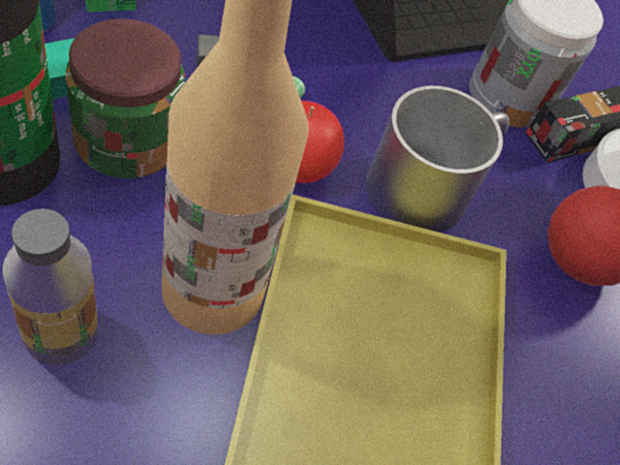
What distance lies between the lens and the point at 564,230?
58.8 cm

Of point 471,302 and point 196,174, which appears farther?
point 471,302

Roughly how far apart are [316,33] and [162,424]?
419mm

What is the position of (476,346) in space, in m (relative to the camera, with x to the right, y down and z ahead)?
(0.127, 0.087, 0.568)

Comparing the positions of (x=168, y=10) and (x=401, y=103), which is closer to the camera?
(x=401, y=103)

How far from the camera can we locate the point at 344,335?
1.811 feet

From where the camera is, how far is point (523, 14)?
631 mm

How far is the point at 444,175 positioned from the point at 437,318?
0.361ft

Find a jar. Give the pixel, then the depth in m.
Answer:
(534, 55), 0.639 m

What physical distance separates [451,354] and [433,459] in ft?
0.275

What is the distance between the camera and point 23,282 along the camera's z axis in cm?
42.6

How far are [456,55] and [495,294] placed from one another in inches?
11.13

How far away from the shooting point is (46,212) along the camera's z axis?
422mm

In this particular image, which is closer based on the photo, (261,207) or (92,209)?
(261,207)

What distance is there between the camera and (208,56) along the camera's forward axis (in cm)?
37.0

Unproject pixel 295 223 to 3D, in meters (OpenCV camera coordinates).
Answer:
(-0.011, -0.007, 0.601)

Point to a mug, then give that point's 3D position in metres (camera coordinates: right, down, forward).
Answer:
(442,141), at (0.115, -0.079, 0.649)

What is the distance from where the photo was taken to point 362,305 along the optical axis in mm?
569

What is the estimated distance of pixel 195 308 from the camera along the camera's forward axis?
1.666 feet
